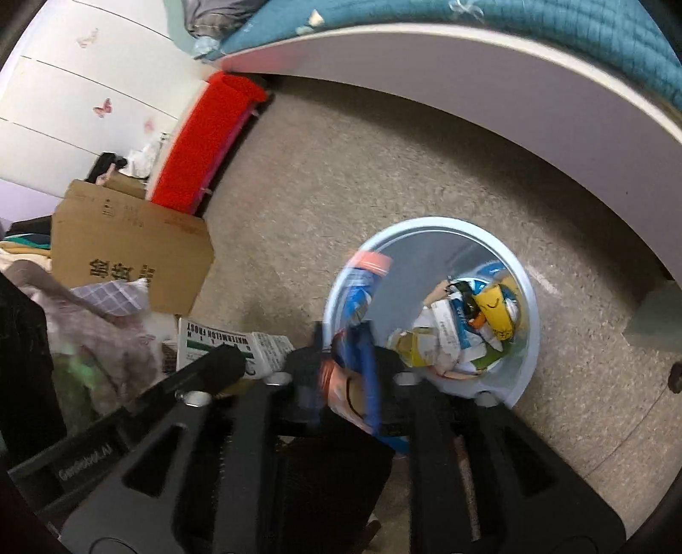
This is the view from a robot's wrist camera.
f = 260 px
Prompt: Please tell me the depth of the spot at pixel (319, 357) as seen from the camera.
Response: About 0.091m

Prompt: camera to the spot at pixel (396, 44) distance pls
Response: About 0.187m

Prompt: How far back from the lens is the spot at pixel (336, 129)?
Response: About 0.791m

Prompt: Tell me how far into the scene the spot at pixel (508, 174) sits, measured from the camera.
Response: About 0.442m

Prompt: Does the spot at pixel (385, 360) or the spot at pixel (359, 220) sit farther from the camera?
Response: The spot at pixel (359, 220)

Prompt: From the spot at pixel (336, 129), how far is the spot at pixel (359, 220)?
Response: About 0.365m

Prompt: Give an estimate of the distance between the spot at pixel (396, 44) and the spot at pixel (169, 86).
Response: About 1.556m

